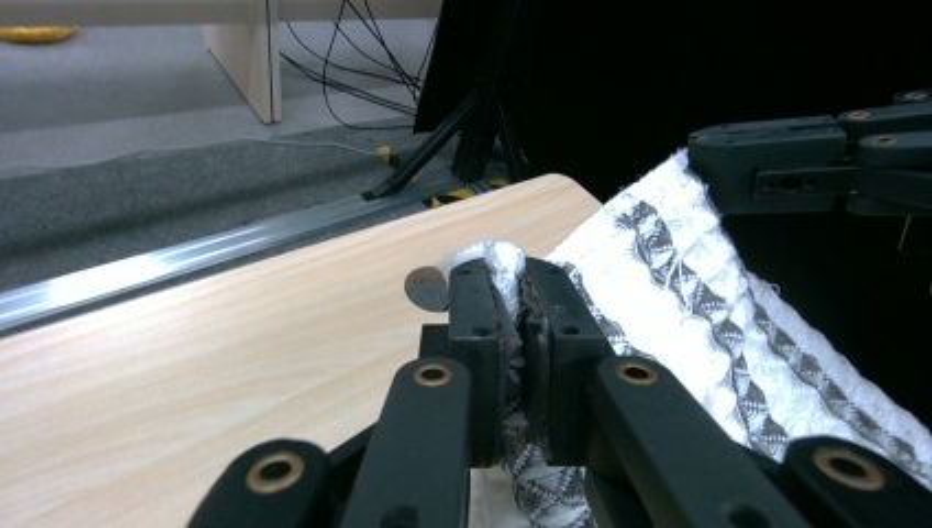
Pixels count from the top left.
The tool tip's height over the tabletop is 21 centimetres.
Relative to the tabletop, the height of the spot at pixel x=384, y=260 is 0 centimetres.
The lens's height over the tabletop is 29 centimetres.
